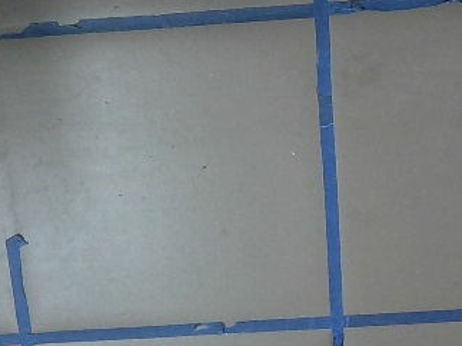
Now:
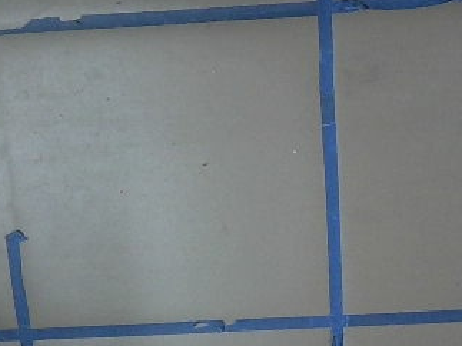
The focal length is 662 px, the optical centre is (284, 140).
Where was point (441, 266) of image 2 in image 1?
[440, 266]
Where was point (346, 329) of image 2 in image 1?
[347, 330]
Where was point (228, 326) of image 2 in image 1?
[228, 328]
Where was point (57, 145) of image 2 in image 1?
[57, 149]
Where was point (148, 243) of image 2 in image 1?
[148, 246]
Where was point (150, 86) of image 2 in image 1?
[149, 89]
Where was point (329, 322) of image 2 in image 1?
[329, 323]
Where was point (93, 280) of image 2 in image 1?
[94, 284]
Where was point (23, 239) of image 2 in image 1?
[23, 243]
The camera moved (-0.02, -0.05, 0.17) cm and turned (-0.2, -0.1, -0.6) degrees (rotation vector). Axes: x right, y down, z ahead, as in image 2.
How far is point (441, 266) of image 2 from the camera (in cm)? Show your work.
In image 1: (440, 266)
Lens distortion: small
With the camera's turn undone = (440, 266) rotated by (0.2, 0.1, 0.6) degrees = (440, 265)
Disparity in x = 440 − 441 = -1 px, too small to triangulate
Estimated depth ≈ 50.6 cm
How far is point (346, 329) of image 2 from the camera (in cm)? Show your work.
In image 1: (347, 330)
Lens distortion: small
With the camera's turn undone = (347, 330) rotated by (0.2, 0.1, 0.6) degrees = (346, 328)
Disparity in y = 328 − 329 = -1 px, too small to triangulate
Estimated depth ≈ 51.7 cm
